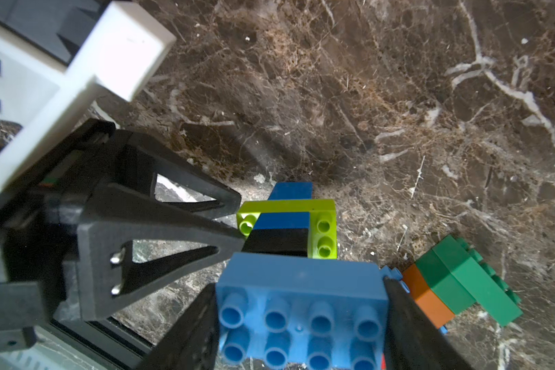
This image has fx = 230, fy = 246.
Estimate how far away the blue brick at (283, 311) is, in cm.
8.2
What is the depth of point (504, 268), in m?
0.207
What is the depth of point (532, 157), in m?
0.185
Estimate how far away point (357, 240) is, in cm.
21.0
